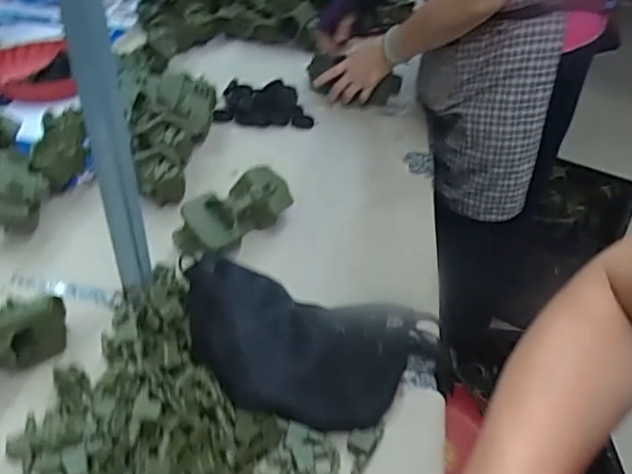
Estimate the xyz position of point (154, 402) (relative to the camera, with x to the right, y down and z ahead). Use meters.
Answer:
(-0.156, 0.161, 0.547)

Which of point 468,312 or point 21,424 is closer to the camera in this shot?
point 21,424

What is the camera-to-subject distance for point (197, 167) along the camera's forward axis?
3.247ft

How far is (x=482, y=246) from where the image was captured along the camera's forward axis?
1504mm

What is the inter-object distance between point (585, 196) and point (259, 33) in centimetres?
101.2

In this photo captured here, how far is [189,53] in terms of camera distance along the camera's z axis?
1.324 metres

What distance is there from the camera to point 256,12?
140.9cm

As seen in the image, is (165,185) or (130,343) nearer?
(130,343)

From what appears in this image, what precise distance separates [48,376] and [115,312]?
11.4 centimetres

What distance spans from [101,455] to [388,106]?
34.06 inches

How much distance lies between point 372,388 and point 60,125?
0.669 m

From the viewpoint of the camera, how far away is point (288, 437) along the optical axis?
56.8 centimetres

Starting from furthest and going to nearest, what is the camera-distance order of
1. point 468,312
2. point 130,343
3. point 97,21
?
point 468,312 → point 130,343 → point 97,21

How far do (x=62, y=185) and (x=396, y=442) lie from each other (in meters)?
0.633

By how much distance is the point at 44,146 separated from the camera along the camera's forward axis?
33.57 inches

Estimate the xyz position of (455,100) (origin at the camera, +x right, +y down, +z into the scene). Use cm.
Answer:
(25.0, -24.6, 105.7)

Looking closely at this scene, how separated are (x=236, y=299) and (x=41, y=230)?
1.299 ft

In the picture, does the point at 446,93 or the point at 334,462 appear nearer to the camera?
the point at 334,462

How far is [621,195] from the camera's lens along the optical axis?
1.684 meters

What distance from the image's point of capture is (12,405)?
578 millimetres

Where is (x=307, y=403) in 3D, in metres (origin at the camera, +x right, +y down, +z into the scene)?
(-0.009, 0.166, 0.573)

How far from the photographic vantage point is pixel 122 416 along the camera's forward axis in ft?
1.765

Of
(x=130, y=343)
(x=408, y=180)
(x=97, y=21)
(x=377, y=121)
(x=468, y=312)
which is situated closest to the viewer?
(x=97, y=21)
